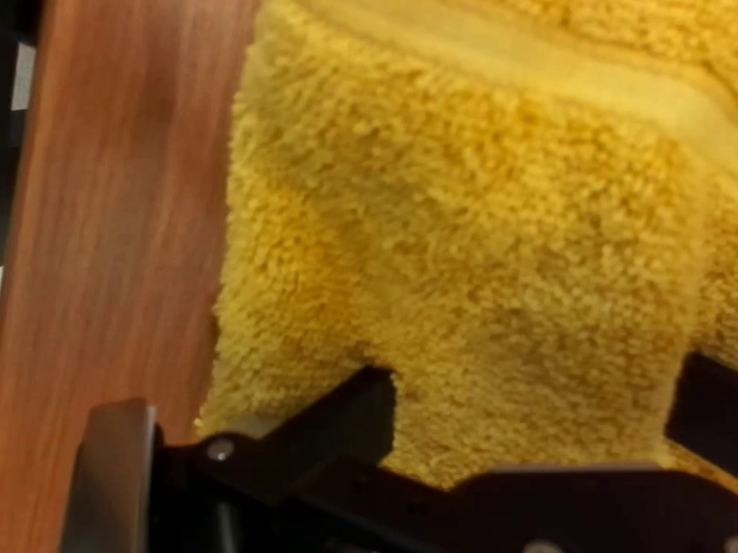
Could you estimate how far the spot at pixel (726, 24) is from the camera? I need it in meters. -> 0.11
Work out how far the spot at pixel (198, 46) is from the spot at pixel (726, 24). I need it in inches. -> 4
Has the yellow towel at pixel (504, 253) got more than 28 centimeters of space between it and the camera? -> no
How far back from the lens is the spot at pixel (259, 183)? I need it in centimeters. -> 13
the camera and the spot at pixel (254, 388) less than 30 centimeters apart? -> yes
